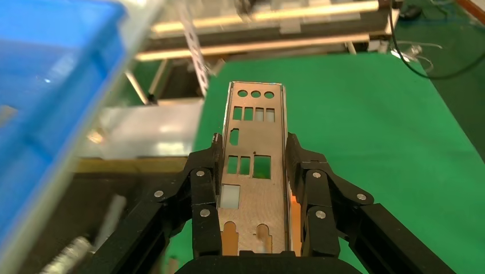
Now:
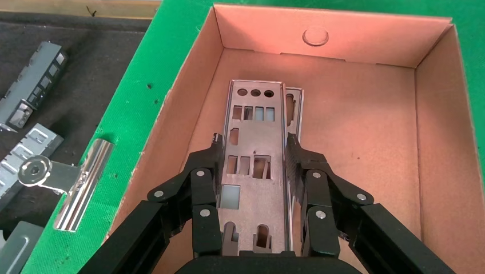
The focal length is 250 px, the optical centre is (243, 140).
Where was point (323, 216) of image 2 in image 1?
on the gripper
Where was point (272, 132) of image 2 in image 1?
moved
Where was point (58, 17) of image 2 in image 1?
[121, 167]
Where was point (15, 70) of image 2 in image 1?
[99, 207]
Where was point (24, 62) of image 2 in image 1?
[104, 201]
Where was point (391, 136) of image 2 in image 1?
hidden
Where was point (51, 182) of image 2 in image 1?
out of view
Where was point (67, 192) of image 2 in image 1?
out of view
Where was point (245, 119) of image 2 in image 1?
moved
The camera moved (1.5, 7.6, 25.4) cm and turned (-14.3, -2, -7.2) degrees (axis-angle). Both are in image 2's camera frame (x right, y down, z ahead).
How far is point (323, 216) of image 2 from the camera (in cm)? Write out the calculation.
Same point in image 1: it moves with the camera, so can't triangulate
Estimated depth: about 9.5 cm
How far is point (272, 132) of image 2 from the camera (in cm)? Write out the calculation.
Same point in image 1: it moved, so can't triangulate
Estimated depth: about 17.2 cm
